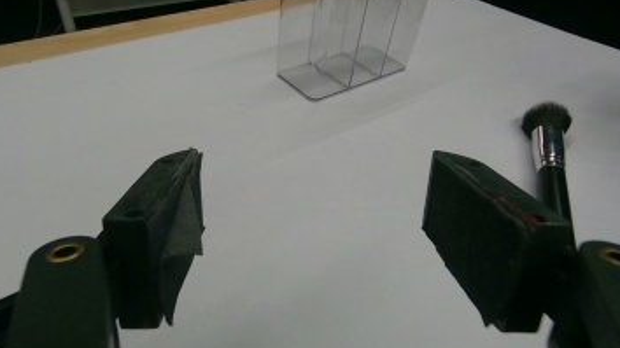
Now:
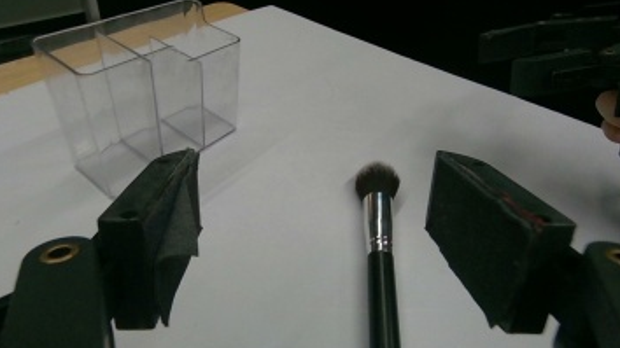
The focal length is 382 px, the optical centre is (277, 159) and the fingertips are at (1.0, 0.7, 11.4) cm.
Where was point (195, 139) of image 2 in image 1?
[373, 69]
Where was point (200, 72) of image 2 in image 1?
[398, 4]
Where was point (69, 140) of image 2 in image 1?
[278, 56]
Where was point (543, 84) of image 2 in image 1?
out of view
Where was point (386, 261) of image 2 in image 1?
[560, 173]
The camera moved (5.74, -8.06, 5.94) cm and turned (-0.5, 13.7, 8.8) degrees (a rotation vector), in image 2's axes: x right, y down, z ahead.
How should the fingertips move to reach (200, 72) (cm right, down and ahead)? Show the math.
In image 1: (398, 4)
Lens distortion: small
Corrected for the turn = (398, 4) rotated by (0.5, -13.7, -8.8) degrees = (279, -3)
Parallax in x = 279 - 200 = 79 px
Pixels from centre = 279 - 277 = 2 px
Depth = (focal length * move right - pixels from centre * move ahead) / parallax = (382 * 5.74 - 2 * 5.94) / 79 = (2192.68 - 11.88) / 79 = 2180.8 / 79 = 27.6 cm
Right of the camera = (x - centre x) * depth / focal length = (200 - 277) * 27.6 / 382 = -5.6 cm
Down from the camera = (y - centre y) * depth / focal length = (72 - 159) * 27.6 / 382 = -6.3 cm
Offset = (right, down, depth) - fingertips = (-5.6, -6.3, 27.6) - (1.0, 0.7, 11.4) = (-6.6, -7.0, 16.2) cm
If I closed now, would that point be between the fingertips? no
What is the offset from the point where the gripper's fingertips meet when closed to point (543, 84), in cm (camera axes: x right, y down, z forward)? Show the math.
In image 1: out of view, so can't triangulate
Depth by eye ≈ 23.0 cm
Right of the camera ≈ 16.2 cm
Down from the camera ≈ -4.6 cm
Offset = (right, down, depth) - fingertips = (16.2, -4.6, 23.0) - (1.0, 0.7, 11.4) = (15.2, -5.3, 11.6) cm
If I closed now, would that point be between the fingertips? no
